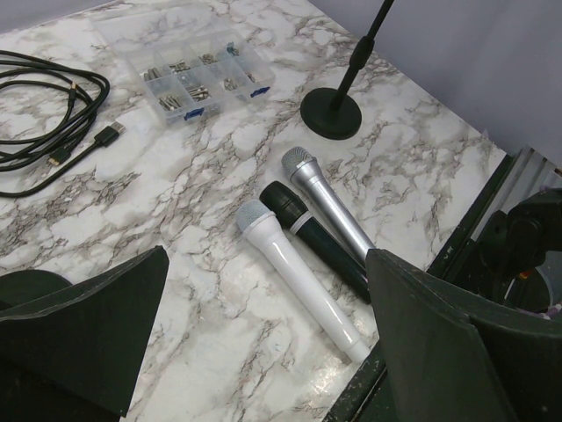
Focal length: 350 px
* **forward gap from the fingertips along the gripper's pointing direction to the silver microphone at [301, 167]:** 11.0 inches
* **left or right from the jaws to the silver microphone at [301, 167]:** right
